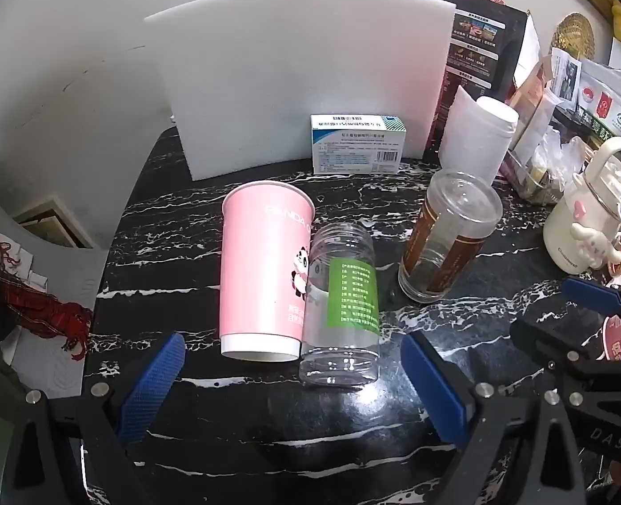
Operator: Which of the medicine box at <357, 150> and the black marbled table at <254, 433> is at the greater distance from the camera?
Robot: Ranking the medicine box at <357, 150> and the black marbled table at <254, 433> by depth, the farther comes out as the medicine box.
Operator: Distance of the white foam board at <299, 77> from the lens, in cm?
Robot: The distance from the camera to the white foam board at <299, 77> comes out to 28 cm.
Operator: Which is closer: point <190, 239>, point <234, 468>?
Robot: Between point <190, 239> and point <234, 468>, the one closer to the camera is point <234, 468>.
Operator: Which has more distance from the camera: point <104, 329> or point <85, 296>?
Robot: Between point <85, 296> and point <104, 329>, the more distant from the lens is point <85, 296>.
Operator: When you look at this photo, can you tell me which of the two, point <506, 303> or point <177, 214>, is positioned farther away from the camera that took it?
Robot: Of the two, point <506, 303> and point <177, 214>, the farther is point <177, 214>.
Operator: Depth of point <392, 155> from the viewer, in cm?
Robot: The z-distance from the camera to point <392, 155> is 34 cm.
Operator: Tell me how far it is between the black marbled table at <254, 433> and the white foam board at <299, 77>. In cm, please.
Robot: Going straight from the black marbled table at <254, 433> to the white foam board at <299, 77> covers 37 cm.
